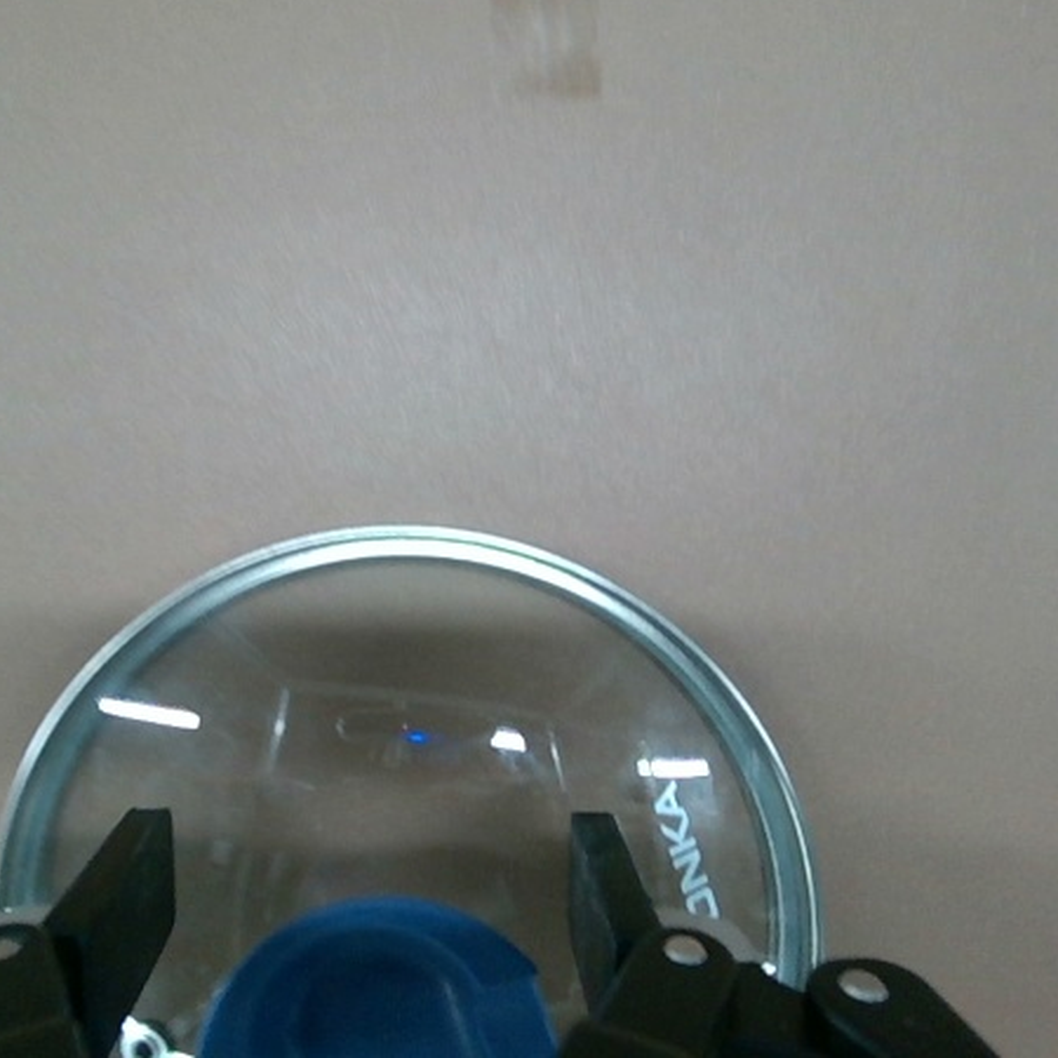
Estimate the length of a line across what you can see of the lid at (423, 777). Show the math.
Real size ≈ 15.9 cm
Edges: (13, 793), (779, 764)
Size in pixels = √((779 − 13)² + (793 − 764)²) = 767 px
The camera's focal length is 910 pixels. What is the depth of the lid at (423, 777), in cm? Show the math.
Distance from the camera = focal length × real size / size in pixels = 910 × 15.9 / 767 = 18.9 cm
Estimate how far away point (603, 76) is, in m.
0.192
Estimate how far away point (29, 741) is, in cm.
19.3
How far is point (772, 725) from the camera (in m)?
0.191
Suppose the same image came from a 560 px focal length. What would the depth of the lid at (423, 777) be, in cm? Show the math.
Distance from the camera = focal length × real size / size in pixels = 560 × 15.9 / 767 = 11.6 cm
